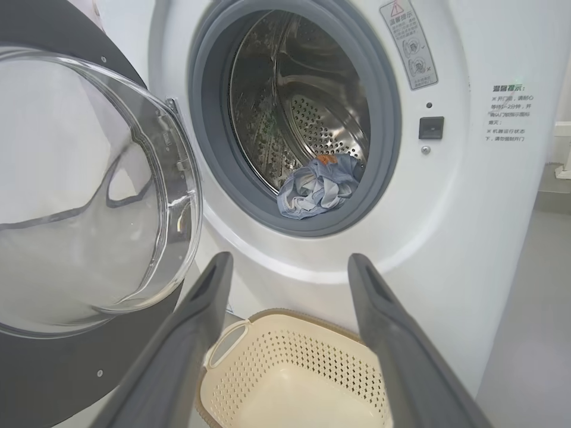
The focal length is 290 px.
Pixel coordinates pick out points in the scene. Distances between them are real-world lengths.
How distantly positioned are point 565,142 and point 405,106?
106.5 cm

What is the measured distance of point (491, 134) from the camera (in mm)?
261

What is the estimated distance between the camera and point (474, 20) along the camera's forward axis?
235mm

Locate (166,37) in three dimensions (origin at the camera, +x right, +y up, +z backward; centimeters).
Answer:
(-17.7, 25.9, -44.4)

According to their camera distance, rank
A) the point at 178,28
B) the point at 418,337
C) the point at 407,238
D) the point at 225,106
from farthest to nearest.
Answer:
1. the point at 225,106
2. the point at 178,28
3. the point at 407,238
4. the point at 418,337

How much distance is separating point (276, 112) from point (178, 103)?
1.205 feet

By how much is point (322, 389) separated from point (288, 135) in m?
0.638

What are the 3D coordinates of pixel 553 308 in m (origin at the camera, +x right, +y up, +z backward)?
(0.586, -0.205, -0.616)

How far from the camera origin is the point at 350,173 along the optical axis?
0.501m

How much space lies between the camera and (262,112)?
770mm

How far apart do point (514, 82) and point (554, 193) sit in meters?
0.935

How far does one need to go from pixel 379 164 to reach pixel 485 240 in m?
0.137

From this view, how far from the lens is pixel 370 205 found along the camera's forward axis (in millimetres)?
381

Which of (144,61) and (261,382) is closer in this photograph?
(144,61)

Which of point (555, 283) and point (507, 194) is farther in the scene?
point (555, 283)

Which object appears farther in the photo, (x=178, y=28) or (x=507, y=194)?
(x=178, y=28)

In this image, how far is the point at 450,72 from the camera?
0.272 m

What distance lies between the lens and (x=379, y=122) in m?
0.323

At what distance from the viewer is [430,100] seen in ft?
0.961

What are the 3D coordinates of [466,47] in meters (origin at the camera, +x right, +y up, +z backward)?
(0.146, 0.135, -0.245)

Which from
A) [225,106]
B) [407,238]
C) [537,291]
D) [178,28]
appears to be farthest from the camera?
[537,291]

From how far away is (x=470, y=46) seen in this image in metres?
0.244

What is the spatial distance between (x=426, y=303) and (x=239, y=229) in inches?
13.42
